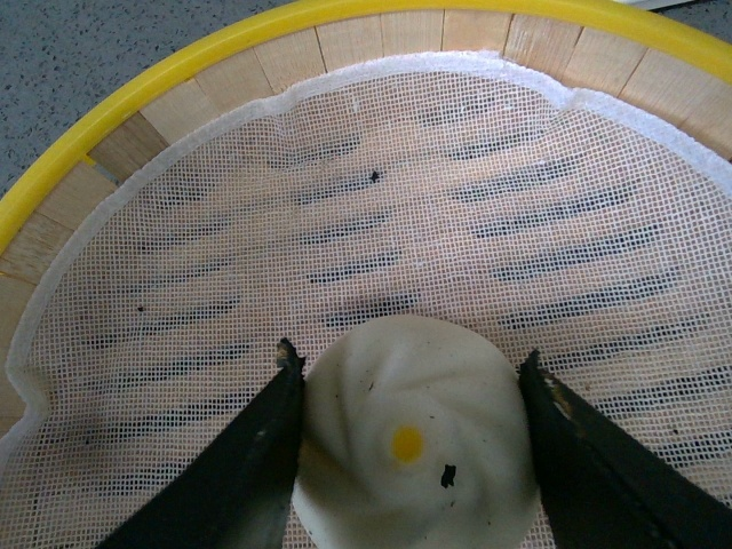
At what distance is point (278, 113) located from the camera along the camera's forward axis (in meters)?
0.14

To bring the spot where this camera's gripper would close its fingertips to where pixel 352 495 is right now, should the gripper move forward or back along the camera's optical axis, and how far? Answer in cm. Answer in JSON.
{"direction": "back", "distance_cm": 2.0}

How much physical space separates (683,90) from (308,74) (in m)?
0.10

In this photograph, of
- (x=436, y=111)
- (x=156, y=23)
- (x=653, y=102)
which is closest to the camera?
(x=653, y=102)

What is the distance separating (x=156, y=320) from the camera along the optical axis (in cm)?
13.3

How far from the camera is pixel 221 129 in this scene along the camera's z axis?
13.4 cm

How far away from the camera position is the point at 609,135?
0.406ft

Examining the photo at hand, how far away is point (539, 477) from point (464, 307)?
0.05 metres

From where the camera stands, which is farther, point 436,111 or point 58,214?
point 436,111

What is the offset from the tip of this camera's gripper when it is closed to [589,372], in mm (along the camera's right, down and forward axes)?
(48, 2, 14)

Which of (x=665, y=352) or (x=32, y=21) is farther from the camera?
(x=32, y=21)

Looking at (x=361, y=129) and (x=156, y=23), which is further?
(x=156, y=23)

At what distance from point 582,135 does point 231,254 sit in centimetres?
10.7

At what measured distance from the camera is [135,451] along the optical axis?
12.2 cm

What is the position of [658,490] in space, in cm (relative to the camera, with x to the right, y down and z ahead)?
(4.1, 2.9, 6.3)

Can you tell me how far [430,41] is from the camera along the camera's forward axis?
12.6 centimetres

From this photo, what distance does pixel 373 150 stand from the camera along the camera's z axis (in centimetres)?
14.1

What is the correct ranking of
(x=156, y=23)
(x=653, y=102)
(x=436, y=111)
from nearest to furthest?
(x=653, y=102)
(x=436, y=111)
(x=156, y=23)

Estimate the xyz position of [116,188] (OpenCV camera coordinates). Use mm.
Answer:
(-70, -26, 127)

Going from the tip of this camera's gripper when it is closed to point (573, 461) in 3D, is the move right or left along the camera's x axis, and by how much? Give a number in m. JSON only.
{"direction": "right", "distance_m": 0.025}

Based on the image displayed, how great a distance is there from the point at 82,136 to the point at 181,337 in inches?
2.30

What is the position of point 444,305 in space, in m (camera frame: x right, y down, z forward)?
(0.022, 0.007, 0.126)

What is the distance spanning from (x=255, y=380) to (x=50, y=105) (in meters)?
0.17

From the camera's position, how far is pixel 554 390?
8.3 centimetres

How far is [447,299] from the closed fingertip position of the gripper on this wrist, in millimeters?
33

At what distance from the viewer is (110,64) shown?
8.07 inches
